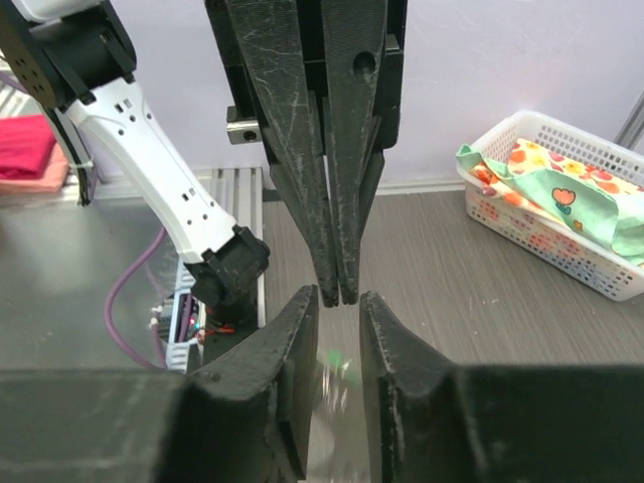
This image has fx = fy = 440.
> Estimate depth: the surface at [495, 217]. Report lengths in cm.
About 68.5 centimeters
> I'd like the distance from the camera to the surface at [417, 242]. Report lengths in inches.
About 27.8 inches
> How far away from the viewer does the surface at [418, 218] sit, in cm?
About 74.3 centimeters
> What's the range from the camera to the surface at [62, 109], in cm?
About 41.5 centimeters
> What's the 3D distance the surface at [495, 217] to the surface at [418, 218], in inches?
About 5.0 inches
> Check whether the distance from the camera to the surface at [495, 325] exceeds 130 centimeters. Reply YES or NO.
NO
